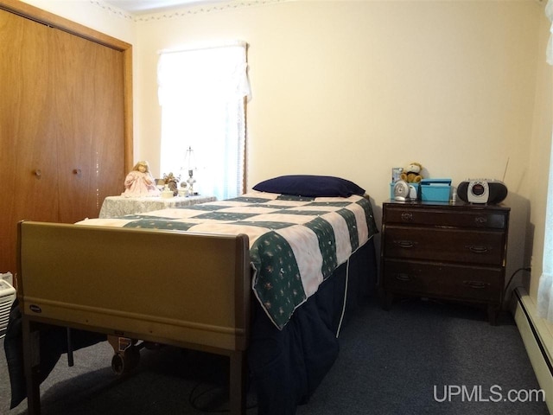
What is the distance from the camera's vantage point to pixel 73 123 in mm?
3066

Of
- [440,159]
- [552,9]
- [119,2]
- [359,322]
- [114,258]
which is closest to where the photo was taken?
[114,258]

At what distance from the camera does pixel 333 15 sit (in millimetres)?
3002

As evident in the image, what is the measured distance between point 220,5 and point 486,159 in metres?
2.37

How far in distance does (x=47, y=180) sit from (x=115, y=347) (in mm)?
1949

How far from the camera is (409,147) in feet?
9.42

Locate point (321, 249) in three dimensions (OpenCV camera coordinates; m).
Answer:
(0.19, 0.17, 1.68)

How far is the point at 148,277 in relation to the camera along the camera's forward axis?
1247mm

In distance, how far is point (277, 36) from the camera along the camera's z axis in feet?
10.4

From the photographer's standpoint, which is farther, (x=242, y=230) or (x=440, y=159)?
(x=440, y=159)

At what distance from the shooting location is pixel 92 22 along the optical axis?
3.18 metres

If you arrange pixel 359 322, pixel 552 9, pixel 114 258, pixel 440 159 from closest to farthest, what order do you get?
pixel 114 258 < pixel 552 9 < pixel 359 322 < pixel 440 159

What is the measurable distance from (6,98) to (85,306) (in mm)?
1962

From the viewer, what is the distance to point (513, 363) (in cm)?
187

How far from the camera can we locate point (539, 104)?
2.45m

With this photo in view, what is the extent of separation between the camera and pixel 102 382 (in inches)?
65.8

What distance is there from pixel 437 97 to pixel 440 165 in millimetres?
469

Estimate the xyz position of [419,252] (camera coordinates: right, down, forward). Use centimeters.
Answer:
(87, 27, 245)

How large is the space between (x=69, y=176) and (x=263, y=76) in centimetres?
169

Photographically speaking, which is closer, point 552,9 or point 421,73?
point 552,9

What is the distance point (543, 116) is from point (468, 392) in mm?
1629

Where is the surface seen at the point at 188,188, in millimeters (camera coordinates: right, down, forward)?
(-711, -158, 3275)

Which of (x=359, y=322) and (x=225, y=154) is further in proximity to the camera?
(x=225, y=154)
